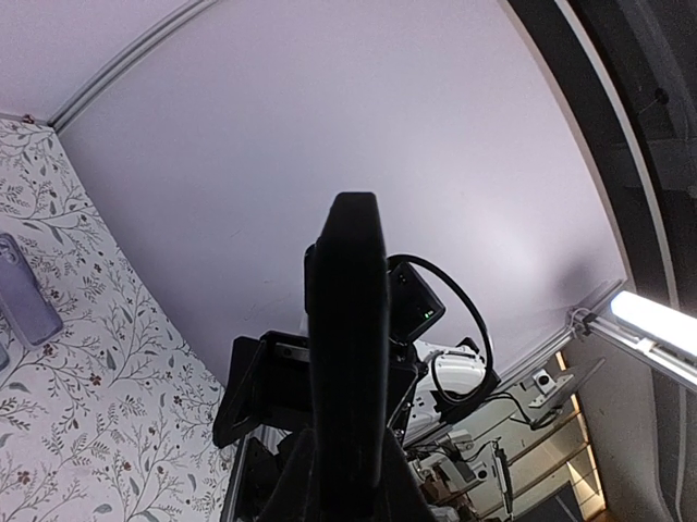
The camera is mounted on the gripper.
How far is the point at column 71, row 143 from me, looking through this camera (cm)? 58.9 cm.
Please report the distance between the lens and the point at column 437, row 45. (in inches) 25.4 in.
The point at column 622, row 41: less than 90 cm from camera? No.
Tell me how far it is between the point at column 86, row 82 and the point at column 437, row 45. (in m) 0.705 m.
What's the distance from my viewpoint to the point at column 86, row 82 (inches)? 21.8 in.
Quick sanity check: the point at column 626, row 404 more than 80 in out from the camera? Yes.
